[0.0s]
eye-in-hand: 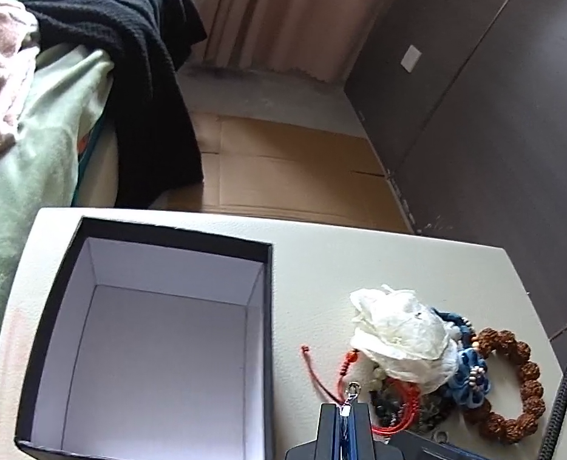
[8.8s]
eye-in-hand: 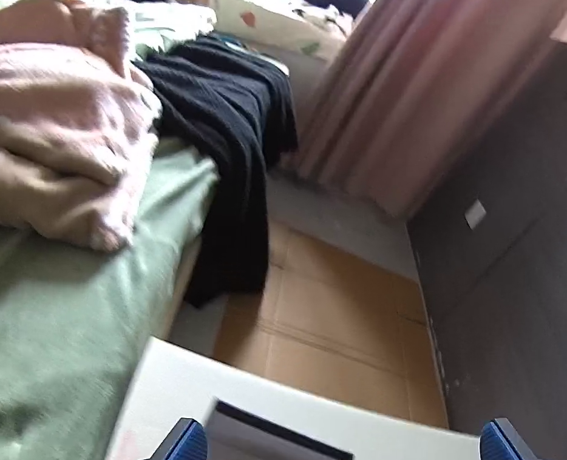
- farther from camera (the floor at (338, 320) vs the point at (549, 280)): the floor at (338, 320)
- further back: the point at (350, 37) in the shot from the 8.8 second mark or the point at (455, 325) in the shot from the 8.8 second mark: the point at (350, 37) in the shot from the 8.8 second mark
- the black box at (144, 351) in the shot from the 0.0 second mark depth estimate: 7.5 inches
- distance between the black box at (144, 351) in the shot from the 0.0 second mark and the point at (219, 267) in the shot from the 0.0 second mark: 2.5 inches
